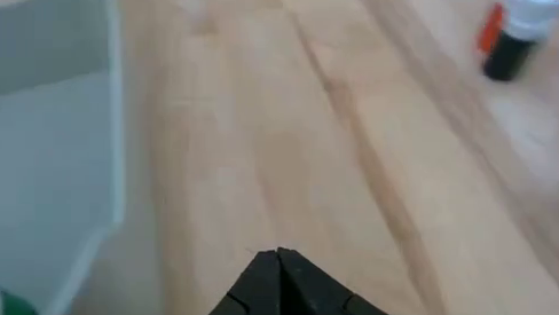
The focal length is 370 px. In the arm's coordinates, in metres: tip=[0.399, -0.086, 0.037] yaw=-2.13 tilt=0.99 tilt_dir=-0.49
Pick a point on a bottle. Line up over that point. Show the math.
Bottle: at (522, 17)
Going straight down, the gripper lands at: (275, 303)
Offset right in the image ≈ 0.116 m
Offset up in the image ≈ 0.110 m
Image right, in the arm's axes = (cos(yaw), sin(yaw)) = (cos(-2.13), sin(-2.13)) = (-0.531, -0.848)
Image up, in the arm's axes = (-sin(yaw), cos(yaw)) = (0.848, -0.531)
Move = offset right × image right + offset up × image up = 0.116 × (-0.531, -0.848) + 0.110 × (0.848, -0.531) = (0.032, -0.157) m
Goal = tip + move = (0.399, -0.086) + (0.032, -0.157) = (0.431, -0.243) m
Length of the move = √(0.032² + (-0.157)²) = 0.160 m
Lined up already (within 0.02 m)? 0.160 ≥ 0.02, so no
